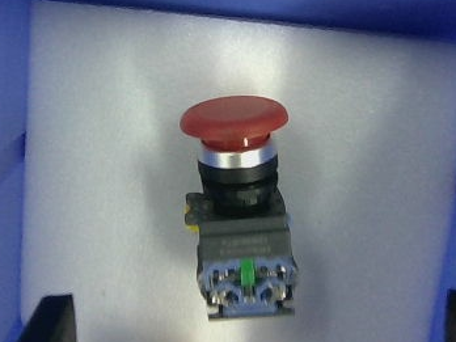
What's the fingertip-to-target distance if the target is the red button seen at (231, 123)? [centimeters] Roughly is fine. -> 7 centimeters
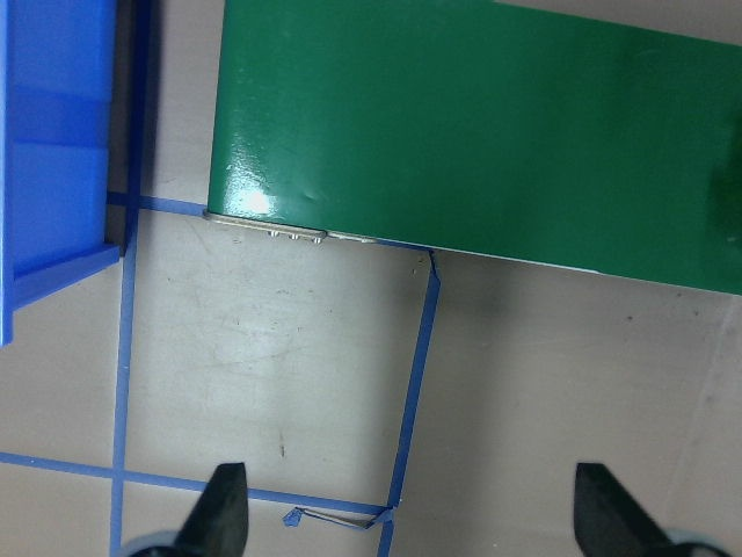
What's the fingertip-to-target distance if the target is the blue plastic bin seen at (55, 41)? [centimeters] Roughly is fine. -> 32 centimeters
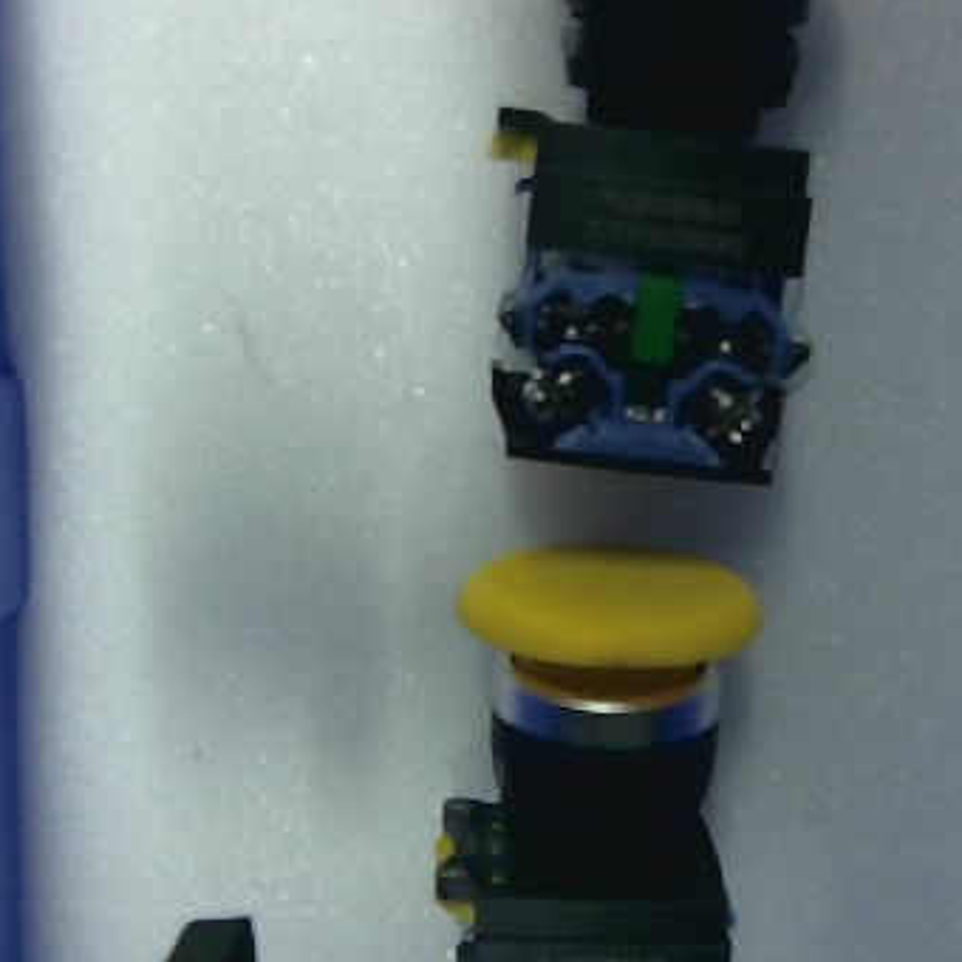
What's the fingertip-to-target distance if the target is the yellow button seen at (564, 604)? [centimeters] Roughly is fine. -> 4 centimeters
